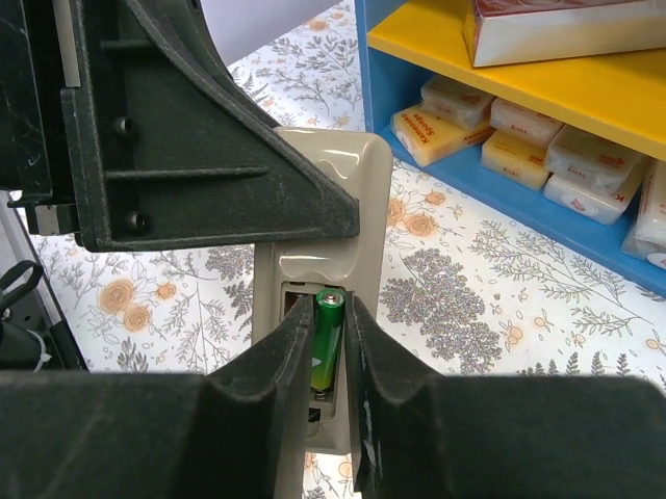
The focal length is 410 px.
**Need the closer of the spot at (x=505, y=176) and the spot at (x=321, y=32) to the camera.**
It's the spot at (x=505, y=176).

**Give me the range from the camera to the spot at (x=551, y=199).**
Somewhere near 16.0 inches.

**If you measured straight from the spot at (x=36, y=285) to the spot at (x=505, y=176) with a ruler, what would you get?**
About 20.0 inches, straight-line.

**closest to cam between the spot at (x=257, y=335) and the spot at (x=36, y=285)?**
The spot at (x=257, y=335) is closer to the camera.

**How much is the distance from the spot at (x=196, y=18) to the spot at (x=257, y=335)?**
Roughly 5.0 inches in a straight line.

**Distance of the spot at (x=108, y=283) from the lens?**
I'd estimate 17.5 inches.

